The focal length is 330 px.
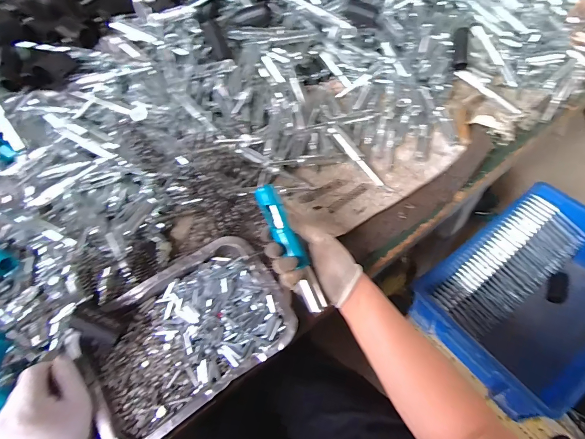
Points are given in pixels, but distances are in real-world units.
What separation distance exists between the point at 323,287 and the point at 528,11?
70.1 cm

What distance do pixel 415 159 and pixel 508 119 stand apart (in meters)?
0.190

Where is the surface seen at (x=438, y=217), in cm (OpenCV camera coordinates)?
(23.5, -0.2, 51.6)

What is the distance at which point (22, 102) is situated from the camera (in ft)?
1.886

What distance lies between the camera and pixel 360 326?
41.7 centimetres

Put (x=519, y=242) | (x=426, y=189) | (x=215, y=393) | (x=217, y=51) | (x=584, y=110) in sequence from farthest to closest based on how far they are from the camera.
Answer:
(x=584, y=110), (x=519, y=242), (x=217, y=51), (x=426, y=189), (x=215, y=393)

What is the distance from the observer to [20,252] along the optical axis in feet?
1.817

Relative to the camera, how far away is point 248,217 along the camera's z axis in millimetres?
525

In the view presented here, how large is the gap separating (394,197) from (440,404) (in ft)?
0.992

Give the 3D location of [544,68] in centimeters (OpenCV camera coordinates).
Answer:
(49.2, -29.3, 63.5)

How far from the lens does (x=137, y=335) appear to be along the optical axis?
45.0 centimetres

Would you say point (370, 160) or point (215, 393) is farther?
point (370, 160)

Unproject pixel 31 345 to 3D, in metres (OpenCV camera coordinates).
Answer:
(-0.351, 0.172, 0.466)

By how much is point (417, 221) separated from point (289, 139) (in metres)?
0.260

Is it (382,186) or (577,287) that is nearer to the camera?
(382,186)

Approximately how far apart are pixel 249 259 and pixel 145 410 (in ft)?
0.745

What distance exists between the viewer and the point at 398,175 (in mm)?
553

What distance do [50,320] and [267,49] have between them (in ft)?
1.879

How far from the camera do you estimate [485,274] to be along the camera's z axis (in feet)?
2.340

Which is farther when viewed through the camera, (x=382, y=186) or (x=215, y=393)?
(x=382, y=186)

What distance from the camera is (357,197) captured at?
54.1cm

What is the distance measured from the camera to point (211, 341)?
432 millimetres

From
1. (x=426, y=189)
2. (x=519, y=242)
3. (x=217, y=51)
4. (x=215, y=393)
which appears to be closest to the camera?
(x=215, y=393)
